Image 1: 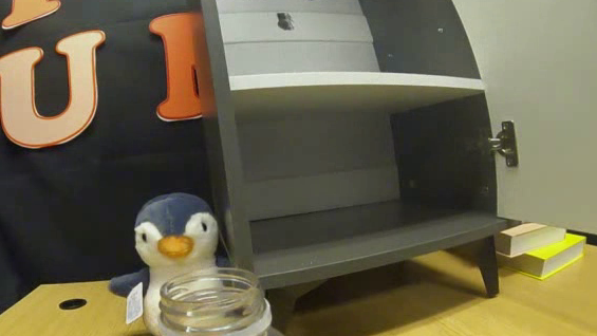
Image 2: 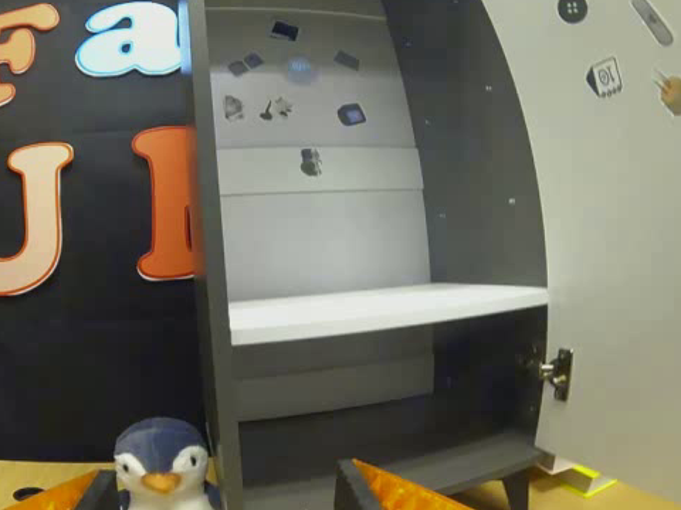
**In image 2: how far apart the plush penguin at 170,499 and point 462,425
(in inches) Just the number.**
14

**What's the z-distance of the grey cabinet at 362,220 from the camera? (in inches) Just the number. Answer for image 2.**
27

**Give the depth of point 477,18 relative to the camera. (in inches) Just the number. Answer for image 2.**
20

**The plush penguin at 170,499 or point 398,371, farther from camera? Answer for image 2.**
point 398,371

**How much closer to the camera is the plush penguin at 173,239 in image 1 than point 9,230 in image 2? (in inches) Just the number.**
13

